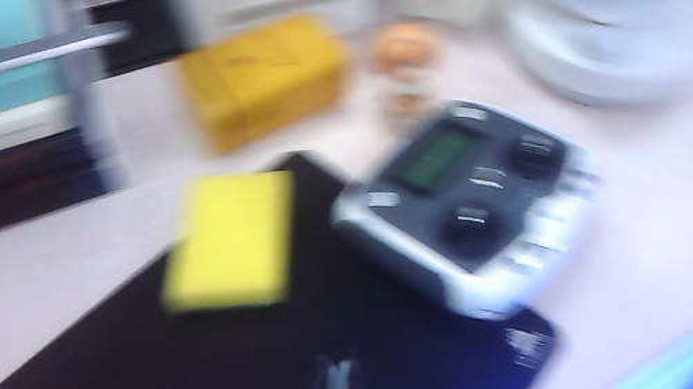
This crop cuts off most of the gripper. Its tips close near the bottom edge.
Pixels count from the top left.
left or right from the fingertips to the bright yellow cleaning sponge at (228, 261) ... Left.
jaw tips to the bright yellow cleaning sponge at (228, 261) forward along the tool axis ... 0.269 metres.
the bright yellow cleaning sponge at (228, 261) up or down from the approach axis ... Down.
